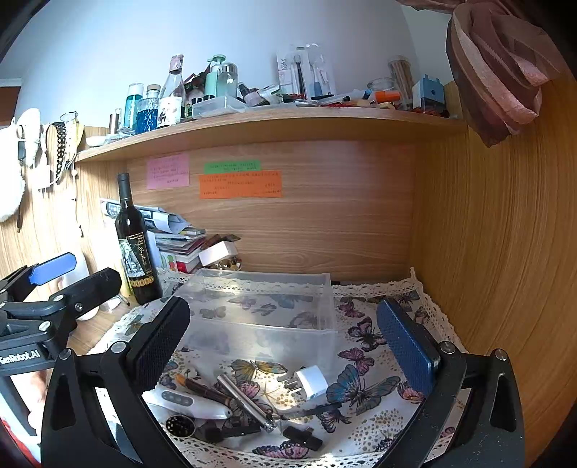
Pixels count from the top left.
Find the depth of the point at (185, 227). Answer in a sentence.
Relative to the camera, the point at (185, 227) sits at a depth of 52.0 centimetres.
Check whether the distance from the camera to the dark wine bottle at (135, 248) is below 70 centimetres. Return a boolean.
true
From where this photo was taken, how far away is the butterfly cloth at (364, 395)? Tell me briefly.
The depth of the butterfly cloth at (364, 395) is 21.6 centimetres.
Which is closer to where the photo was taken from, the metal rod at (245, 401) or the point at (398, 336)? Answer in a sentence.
Depth-wise, of the metal rod at (245, 401) and the point at (398, 336), the nearer is the point at (398, 336).
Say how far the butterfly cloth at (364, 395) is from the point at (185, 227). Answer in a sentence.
From the butterfly cloth at (364, 395) to the point at (185, 227) it is 51.4 centimetres.
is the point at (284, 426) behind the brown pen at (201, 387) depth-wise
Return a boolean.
false
